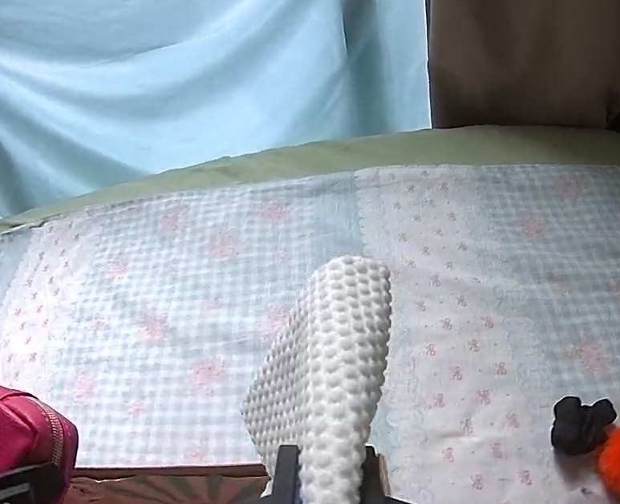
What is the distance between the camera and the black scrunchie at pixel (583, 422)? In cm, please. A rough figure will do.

~39 cm.

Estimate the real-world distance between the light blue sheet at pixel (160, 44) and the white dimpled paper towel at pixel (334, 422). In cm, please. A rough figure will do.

~101 cm.

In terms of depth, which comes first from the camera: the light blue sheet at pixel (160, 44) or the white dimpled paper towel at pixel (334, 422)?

The white dimpled paper towel.

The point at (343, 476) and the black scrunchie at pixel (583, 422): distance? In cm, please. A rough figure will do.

~40 cm.

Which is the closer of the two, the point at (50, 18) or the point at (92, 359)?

The point at (92, 359).

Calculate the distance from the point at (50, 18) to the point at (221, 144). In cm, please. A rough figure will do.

~50 cm.

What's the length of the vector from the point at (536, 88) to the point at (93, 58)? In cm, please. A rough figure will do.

~88 cm.

